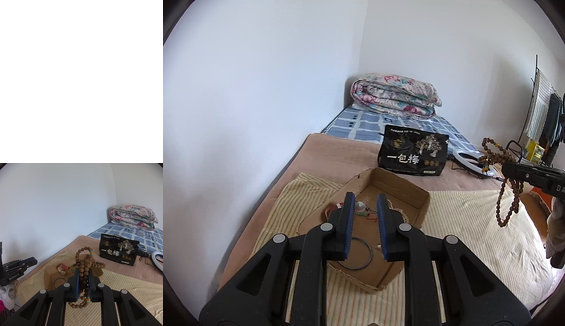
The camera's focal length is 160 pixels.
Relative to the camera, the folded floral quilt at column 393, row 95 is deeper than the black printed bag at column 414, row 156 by 63.1 centimetres.
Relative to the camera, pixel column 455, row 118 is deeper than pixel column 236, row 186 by 135.5 centimetres.
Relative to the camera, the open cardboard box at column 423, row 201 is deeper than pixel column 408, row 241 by 28.0 centimetres.
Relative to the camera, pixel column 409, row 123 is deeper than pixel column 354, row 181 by 72.6 centimetres.
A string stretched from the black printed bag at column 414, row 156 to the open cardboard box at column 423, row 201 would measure 17.8 centimetres.
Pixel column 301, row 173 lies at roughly 41.2 centimetres from the camera.
